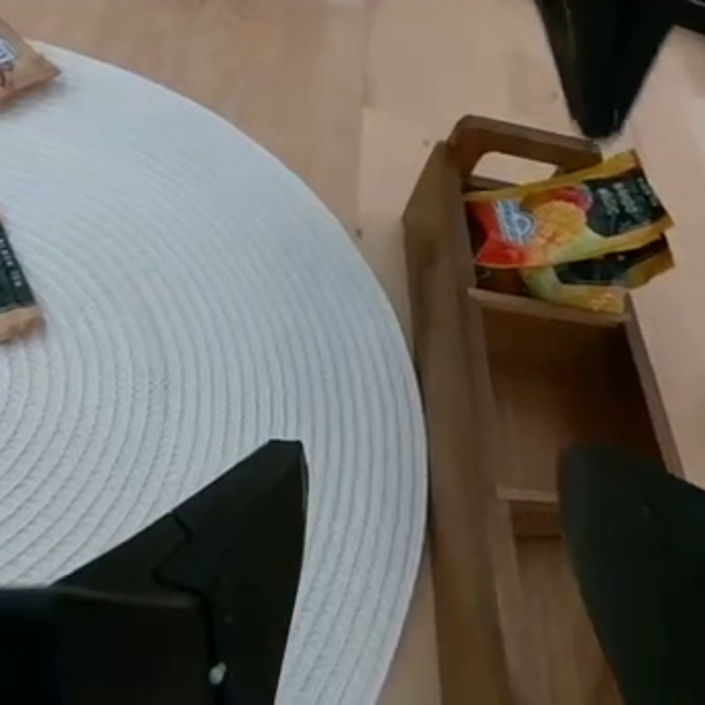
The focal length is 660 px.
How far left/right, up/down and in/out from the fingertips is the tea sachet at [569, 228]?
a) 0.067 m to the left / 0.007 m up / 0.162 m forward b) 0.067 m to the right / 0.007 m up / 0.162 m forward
b
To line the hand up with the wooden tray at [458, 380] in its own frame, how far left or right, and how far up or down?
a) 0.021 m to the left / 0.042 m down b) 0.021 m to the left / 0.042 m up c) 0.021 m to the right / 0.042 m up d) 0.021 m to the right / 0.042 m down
d
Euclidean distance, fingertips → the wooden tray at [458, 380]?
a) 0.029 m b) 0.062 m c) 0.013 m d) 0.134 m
d
